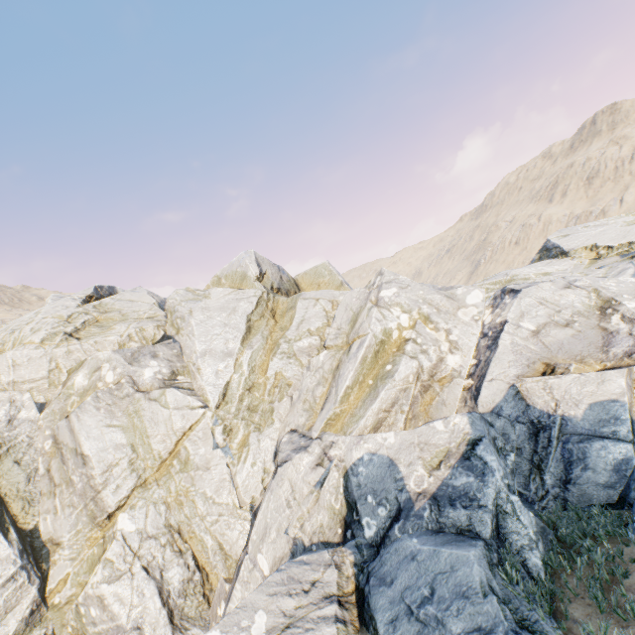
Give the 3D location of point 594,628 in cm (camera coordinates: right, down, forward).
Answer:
(418, 469, 479)

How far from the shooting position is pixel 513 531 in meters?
6.33

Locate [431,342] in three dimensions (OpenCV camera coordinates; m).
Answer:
(3.99, 0.89, 11.16)

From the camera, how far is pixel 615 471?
7223 mm

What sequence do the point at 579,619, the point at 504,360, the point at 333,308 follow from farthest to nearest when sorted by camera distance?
the point at 333,308 → the point at 504,360 → the point at 579,619

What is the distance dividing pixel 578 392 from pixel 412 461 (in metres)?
4.73

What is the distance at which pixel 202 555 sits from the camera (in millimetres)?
12539

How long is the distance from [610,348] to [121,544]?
18577 millimetres

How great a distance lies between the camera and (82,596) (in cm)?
1252

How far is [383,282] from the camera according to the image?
14.3 meters

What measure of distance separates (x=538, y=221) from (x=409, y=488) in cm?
8431

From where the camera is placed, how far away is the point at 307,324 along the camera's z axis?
1730cm

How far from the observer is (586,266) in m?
16.5

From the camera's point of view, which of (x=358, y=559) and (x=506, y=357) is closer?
(x=358, y=559)

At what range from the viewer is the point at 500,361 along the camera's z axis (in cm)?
1009

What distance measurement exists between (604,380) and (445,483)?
483cm

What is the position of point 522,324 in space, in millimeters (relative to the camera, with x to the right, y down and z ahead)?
(6821, 248, 10570)

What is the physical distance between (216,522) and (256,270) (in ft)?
43.5

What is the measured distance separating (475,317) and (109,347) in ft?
64.6

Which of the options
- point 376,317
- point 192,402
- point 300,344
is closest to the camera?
point 376,317

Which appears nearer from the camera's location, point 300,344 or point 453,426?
point 453,426

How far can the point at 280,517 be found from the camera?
10258 millimetres

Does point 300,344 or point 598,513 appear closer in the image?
point 598,513
